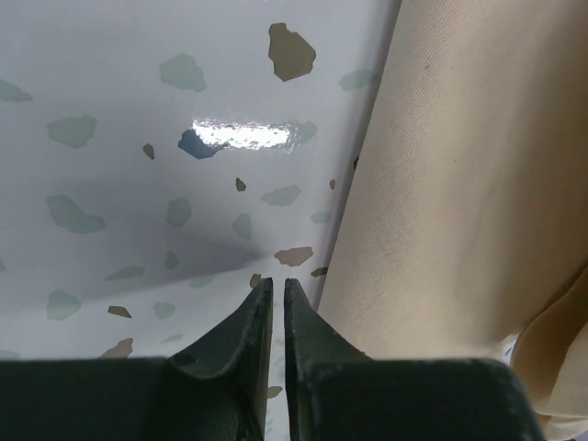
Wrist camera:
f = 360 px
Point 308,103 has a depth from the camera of 0.127 metres.
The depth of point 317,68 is 0.121 metres.
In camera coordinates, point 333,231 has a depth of 0.171 metres.
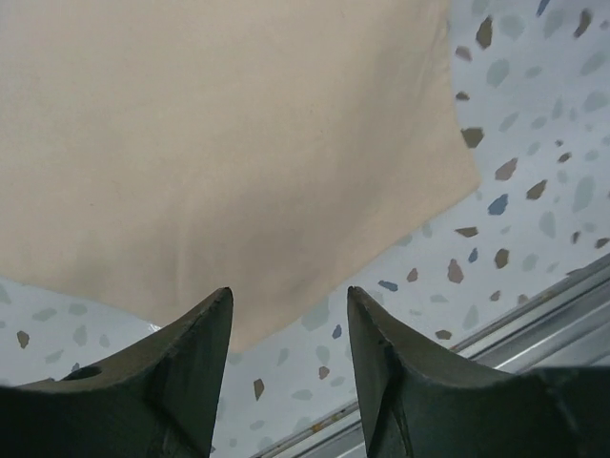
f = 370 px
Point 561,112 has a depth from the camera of 0.271 metres.
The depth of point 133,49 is 0.175 metres.
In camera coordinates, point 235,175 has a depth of 0.194 metres.
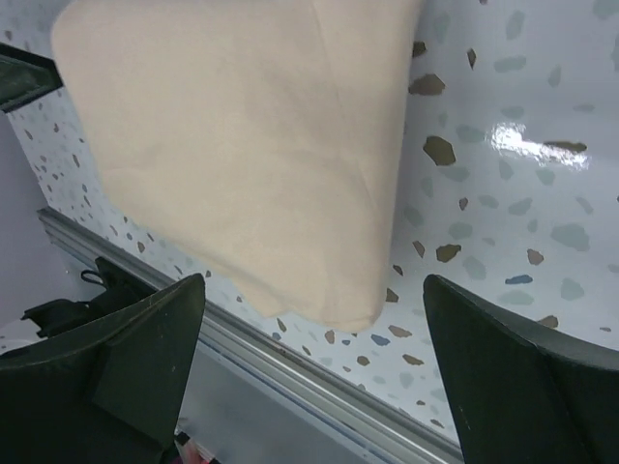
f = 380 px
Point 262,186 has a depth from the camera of 0.235 metres.
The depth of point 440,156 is 0.227 metres.
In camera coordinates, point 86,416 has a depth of 0.074 metres.
